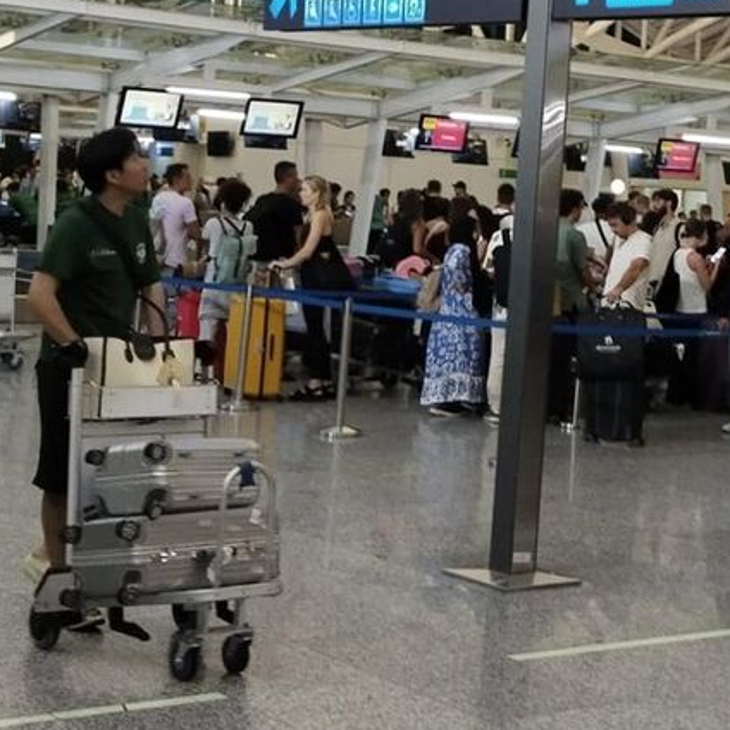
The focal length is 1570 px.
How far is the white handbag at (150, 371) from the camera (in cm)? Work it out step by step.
Edge pixels: (86, 362), (195, 362)
True span ≈ 35.3 cm
Apparent span = 195 - 86 = 109 px
Depth = focal length · true span / apparent span = 1570 · 35.3 / 109 = 508.4 cm
